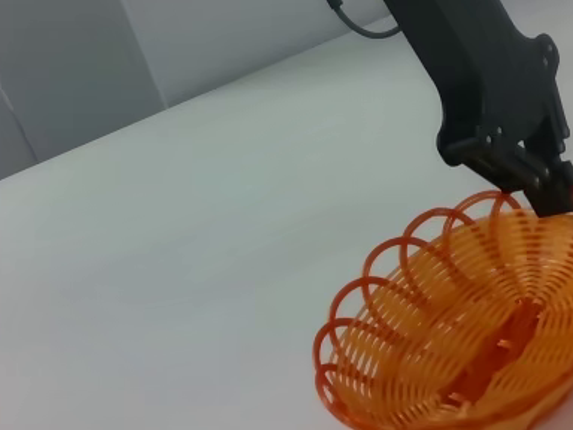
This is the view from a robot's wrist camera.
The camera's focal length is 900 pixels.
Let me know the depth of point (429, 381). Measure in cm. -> 42.7
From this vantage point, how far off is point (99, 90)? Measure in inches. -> 44.6
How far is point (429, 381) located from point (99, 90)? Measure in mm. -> 803
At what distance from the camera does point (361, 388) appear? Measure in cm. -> 42.5
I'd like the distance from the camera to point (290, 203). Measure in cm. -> 64.6
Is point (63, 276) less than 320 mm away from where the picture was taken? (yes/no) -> No.
